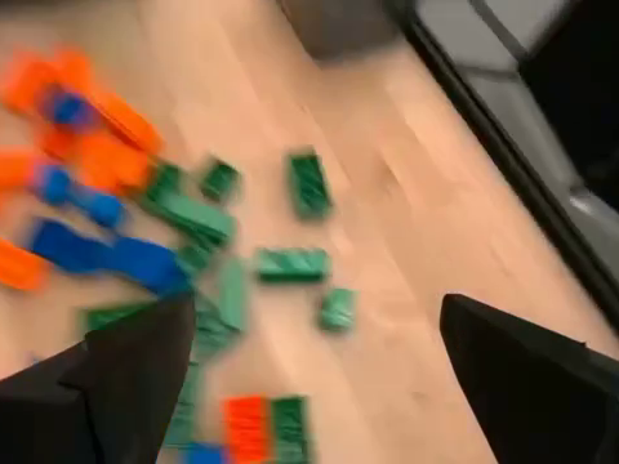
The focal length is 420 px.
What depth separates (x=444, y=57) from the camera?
483mm

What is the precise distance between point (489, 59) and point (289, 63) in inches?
59.65

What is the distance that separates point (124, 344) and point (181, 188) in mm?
331

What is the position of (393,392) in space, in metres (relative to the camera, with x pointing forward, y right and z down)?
(0.351, 0.070, 0.134)

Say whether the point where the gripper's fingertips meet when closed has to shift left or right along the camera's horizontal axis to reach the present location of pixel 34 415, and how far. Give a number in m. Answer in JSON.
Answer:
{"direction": "left", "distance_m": 0.034}

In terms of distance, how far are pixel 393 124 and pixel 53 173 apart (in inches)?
13.48

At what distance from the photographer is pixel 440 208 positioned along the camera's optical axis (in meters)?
0.42

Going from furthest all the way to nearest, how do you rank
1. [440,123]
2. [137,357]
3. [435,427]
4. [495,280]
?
[440,123] > [495,280] > [435,427] > [137,357]

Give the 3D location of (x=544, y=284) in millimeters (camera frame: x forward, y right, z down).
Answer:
(407, 221, 50)

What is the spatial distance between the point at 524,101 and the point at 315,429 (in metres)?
1.66

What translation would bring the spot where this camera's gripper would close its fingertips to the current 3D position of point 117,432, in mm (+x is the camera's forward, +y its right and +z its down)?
(-46, -34, 13)

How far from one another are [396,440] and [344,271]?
0.474 ft

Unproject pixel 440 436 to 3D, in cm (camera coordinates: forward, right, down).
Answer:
(34.3, 10.5, 16.6)

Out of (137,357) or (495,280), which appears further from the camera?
(495,280)

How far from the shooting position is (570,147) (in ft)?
4.92

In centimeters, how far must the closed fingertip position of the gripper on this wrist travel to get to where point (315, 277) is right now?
25.2

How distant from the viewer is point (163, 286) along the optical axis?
1.101ft

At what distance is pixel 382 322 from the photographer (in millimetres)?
372

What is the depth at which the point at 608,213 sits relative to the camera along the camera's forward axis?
1.49 m

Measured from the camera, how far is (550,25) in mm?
1374

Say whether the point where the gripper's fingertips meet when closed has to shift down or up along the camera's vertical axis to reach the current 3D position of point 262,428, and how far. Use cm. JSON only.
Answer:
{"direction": "down", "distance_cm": 12.6}

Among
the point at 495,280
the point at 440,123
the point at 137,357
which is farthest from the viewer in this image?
the point at 440,123

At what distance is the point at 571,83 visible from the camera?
4.576 feet

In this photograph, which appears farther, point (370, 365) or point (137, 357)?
point (370, 365)

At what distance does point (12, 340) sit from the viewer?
321mm

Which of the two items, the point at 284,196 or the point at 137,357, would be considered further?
the point at 284,196

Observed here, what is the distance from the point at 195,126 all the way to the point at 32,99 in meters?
0.17
